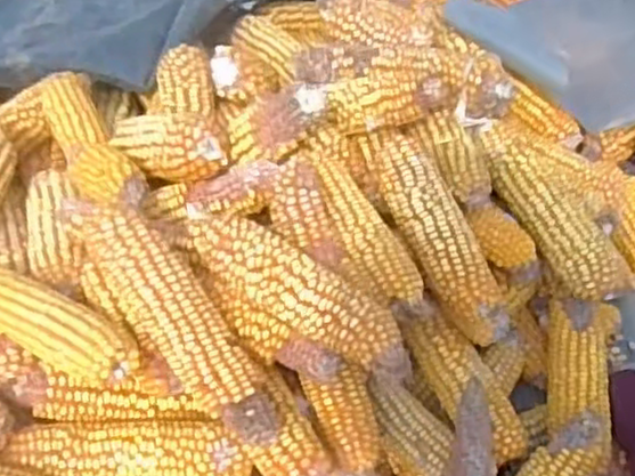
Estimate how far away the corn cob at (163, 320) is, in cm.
53.5
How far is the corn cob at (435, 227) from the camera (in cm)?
63.7
